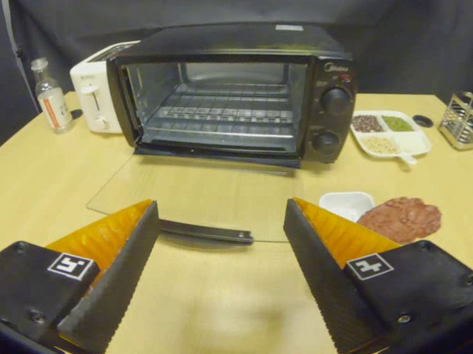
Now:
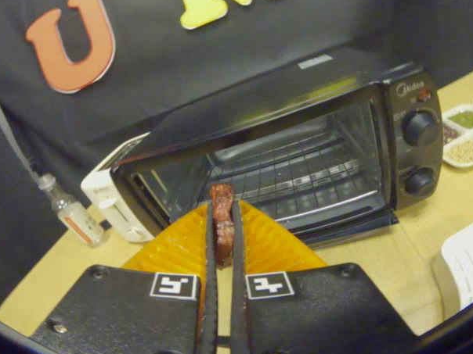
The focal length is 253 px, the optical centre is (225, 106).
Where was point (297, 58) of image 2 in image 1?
[281, 20]
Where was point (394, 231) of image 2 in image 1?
[296, 177]
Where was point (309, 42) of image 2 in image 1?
[297, 12]
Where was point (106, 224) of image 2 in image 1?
[76, 113]
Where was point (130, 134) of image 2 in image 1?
[121, 38]
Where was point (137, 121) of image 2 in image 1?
[130, 29]
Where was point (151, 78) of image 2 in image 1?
[154, 1]
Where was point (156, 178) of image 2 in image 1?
[138, 75]
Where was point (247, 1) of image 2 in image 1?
out of view
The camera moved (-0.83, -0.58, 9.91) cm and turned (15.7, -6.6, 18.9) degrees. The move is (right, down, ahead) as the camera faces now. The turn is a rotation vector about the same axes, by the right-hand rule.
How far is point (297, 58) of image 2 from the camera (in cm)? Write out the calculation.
Match in image 1: (281, 20)
Lens distortion: too large to triangulate
Depth: about 52.9 cm
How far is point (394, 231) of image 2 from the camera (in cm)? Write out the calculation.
Match in image 1: (296, 177)
Lens distortion: too large to triangulate
Depth: about 21.2 cm
